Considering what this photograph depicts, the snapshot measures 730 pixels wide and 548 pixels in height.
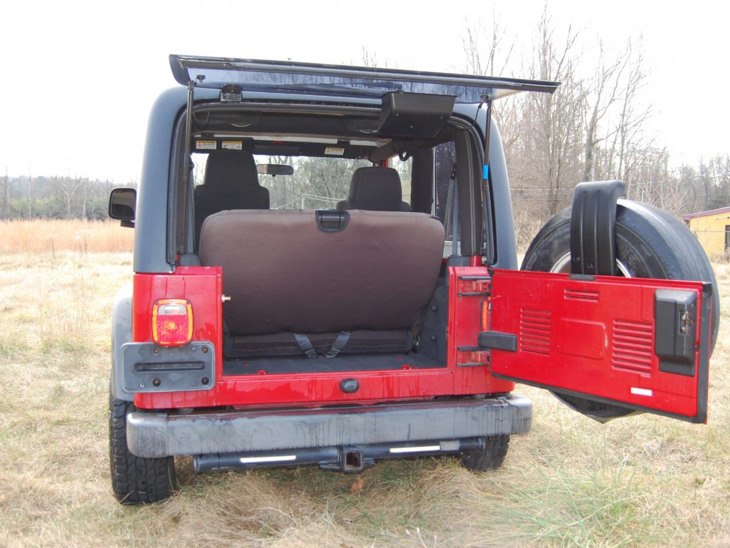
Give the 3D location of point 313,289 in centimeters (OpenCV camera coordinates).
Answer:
(-27, 8, 351)

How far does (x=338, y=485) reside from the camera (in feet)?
12.4

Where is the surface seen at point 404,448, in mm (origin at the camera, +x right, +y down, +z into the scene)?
(180, 799, 3127)

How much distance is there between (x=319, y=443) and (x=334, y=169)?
8.65ft

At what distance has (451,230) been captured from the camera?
12.9 feet

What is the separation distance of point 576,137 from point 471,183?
21.3m

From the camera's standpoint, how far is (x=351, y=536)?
2987 mm

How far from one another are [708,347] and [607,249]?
0.63m

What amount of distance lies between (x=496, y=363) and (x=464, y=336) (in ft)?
0.65

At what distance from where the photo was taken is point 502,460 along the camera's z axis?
3755 millimetres

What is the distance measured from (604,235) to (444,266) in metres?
1.09

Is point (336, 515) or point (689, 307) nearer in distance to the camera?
point (689, 307)

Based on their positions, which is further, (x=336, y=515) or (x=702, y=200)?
(x=702, y=200)

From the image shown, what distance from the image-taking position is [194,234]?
3541mm

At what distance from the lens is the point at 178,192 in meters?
3.13

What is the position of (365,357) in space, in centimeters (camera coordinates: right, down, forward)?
(0, 47, 389)

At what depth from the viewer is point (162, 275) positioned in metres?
2.90

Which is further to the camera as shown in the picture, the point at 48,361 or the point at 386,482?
the point at 48,361

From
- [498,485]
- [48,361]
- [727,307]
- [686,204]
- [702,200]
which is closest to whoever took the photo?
[498,485]

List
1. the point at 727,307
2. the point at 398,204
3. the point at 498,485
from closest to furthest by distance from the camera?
1. the point at 498,485
2. the point at 398,204
3. the point at 727,307

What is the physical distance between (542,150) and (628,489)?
68.5 ft

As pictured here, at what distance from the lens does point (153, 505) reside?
11.0 ft

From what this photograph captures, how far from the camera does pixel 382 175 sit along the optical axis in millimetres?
4189
